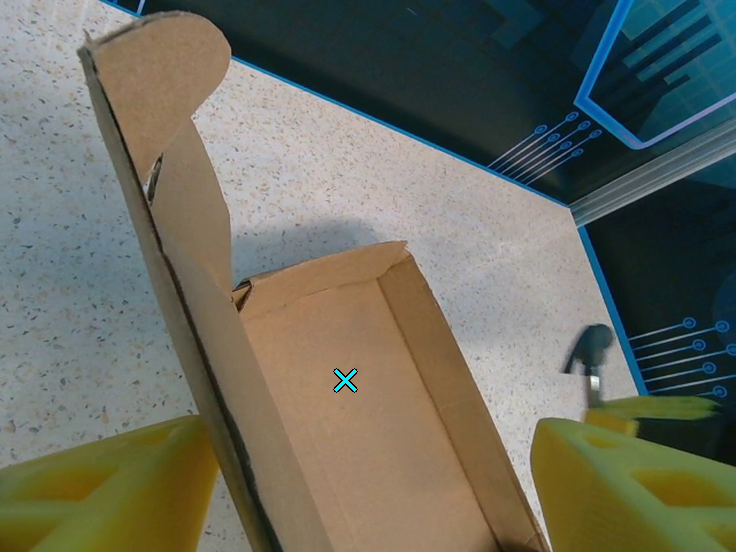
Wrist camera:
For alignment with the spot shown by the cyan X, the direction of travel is left.
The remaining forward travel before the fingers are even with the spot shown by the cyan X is 8.3 inches.
